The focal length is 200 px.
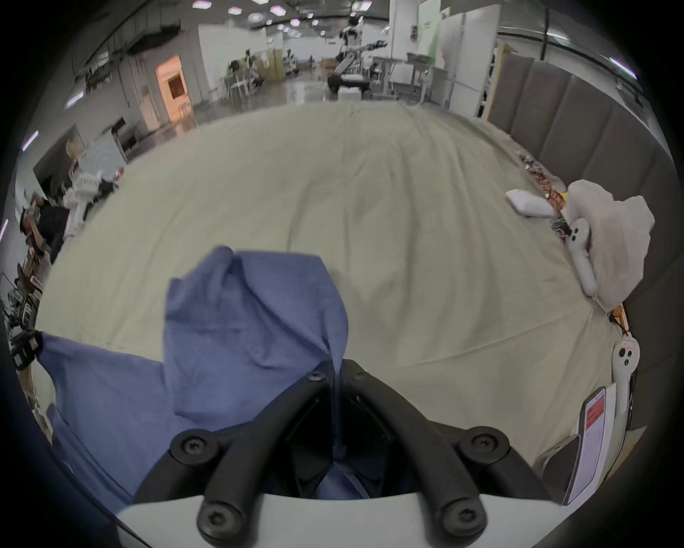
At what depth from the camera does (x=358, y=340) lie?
137 millimetres

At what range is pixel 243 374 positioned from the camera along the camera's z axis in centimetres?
11.9

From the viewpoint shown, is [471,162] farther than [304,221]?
Yes

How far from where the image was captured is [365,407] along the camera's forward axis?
0.220ft

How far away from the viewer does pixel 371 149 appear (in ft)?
0.903

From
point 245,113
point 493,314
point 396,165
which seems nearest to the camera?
point 493,314

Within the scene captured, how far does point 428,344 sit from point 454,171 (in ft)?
0.841

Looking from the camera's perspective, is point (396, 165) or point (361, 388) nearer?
point (361, 388)

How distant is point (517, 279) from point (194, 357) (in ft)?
0.986

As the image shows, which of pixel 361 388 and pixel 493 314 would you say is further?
pixel 493 314

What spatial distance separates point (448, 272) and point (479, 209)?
11.7 centimetres

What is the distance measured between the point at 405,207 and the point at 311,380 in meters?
0.189

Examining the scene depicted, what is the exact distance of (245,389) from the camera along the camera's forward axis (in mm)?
114

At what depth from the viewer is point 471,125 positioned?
0.386 m

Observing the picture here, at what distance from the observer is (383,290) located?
0.155 meters

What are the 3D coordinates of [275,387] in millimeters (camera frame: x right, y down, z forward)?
(-44, 74, 116)

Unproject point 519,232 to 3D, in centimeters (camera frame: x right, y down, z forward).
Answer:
(22.5, -5.4, 19.0)

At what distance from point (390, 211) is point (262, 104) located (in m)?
4.125

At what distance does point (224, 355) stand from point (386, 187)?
235 millimetres

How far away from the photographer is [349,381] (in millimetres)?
78

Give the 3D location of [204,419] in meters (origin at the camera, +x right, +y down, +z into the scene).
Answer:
(-0.099, 0.104, 0.097)

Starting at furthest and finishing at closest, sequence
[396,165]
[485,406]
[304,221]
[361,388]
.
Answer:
[396,165] → [304,221] → [485,406] → [361,388]

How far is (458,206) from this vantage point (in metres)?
0.206
